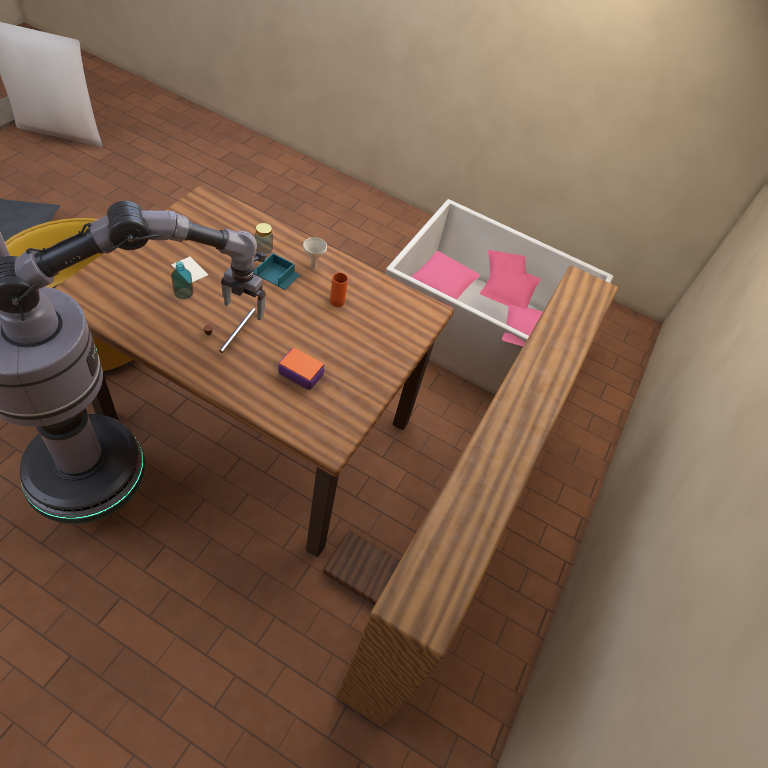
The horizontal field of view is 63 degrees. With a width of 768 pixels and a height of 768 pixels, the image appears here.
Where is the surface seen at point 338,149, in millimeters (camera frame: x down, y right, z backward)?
(-1503, -292, -4035)

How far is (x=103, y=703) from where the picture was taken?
2124 mm

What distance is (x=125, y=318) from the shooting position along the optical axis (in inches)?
84.22

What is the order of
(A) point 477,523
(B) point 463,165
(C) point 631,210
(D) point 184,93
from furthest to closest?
(D) point 184,93
(B) point 463,165
(C) point 631,210
(A) point 477,523

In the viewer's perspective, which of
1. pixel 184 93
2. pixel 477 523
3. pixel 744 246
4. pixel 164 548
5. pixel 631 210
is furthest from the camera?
pixel 184 93

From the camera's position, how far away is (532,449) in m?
1.855

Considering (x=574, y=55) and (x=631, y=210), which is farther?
(x=631, y=210)

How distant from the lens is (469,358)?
3101 millimetres

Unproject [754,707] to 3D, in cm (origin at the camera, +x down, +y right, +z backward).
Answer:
(49.7, 56.9, -96.8)

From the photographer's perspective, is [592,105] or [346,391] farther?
[592,105]

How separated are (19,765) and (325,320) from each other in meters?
1.738

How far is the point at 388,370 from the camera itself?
85.60 inches

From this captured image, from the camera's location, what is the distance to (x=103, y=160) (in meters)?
3.849

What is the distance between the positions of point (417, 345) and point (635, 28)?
6.007 ft

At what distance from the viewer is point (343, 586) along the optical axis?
2486 millimetres

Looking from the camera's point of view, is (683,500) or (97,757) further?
(97,757)

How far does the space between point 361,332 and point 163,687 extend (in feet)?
4.640

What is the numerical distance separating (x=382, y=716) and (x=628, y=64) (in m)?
2.930

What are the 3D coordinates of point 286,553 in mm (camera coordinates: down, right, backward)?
(682, -392, -2533)

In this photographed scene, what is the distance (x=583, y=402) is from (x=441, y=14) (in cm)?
209.2

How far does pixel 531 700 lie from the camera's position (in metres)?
2.202

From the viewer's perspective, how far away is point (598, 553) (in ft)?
7.765

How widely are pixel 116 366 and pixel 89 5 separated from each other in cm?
294.0
